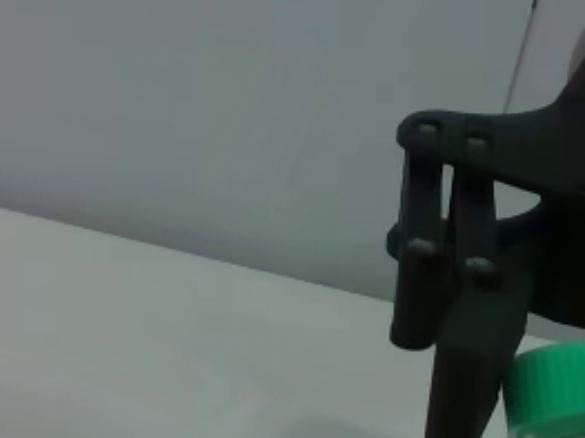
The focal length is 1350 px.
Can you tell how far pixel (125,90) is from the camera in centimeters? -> It's 78.6 centimetres away.
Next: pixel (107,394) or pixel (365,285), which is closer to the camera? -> The nearer one is pixel (107,394).
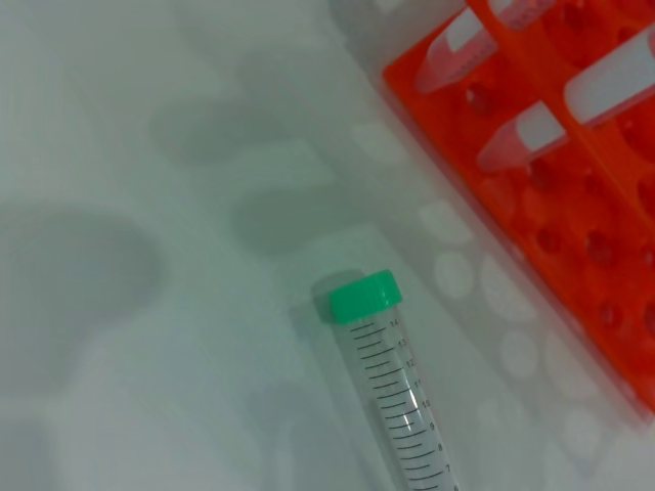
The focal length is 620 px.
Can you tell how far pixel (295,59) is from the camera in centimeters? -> It's 20.9 centimetres away.
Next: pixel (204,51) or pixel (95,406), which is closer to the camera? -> The nearer one is pixel (95,406).
